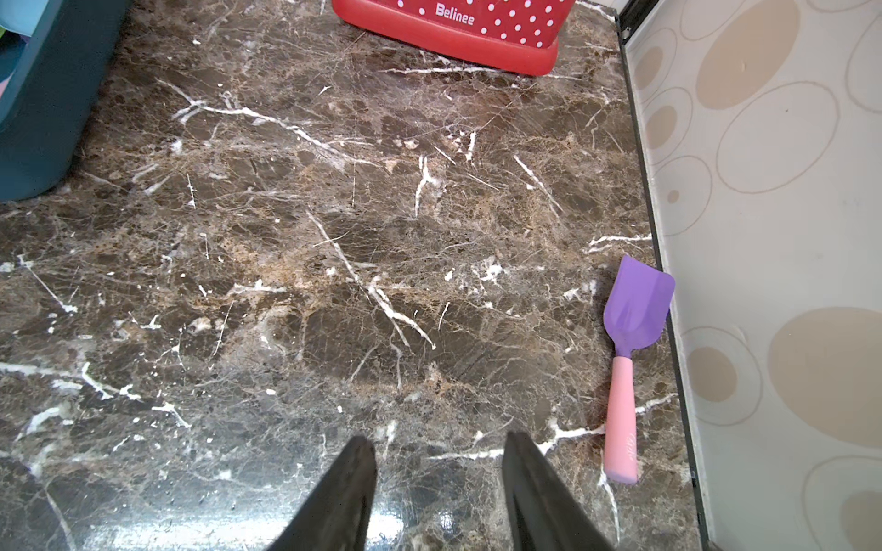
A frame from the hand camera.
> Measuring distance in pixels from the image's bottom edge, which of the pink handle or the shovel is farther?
The shovel.
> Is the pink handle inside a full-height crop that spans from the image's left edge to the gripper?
No.
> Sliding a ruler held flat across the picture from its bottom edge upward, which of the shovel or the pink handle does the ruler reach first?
The pink handle.
